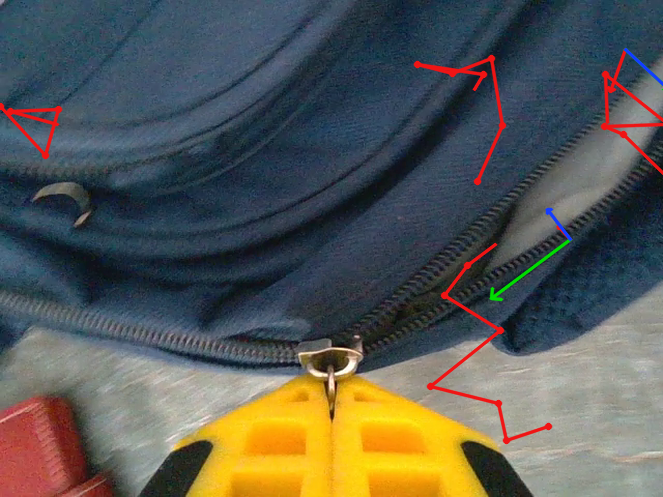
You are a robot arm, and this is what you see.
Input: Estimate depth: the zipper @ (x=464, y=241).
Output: It's about 11.3 centimetres away.
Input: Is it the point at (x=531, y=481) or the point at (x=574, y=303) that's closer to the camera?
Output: The closer one is the point at (x=574, y=303).
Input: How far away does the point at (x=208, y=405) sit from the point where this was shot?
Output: I'd estimate 17.2 centimetres.
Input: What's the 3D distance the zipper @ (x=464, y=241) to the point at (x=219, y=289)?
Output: Just about 7.6 centimetres.
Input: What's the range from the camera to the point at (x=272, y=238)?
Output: 12.8 centimetres.
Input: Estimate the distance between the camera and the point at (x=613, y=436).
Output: Looks like 14.7 centimetres.
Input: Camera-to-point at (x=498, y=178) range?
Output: The point at (x=498, y=178) sits about 11.4 centimetres away.
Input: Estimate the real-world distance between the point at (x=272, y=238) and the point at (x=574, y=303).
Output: My estimate is 9.7 centimetres.
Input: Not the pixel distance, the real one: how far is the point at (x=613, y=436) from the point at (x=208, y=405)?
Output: Around 15.8 centimetres, point to point.
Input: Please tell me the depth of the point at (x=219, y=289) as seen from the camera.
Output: 12.8 centimetres from the camera.
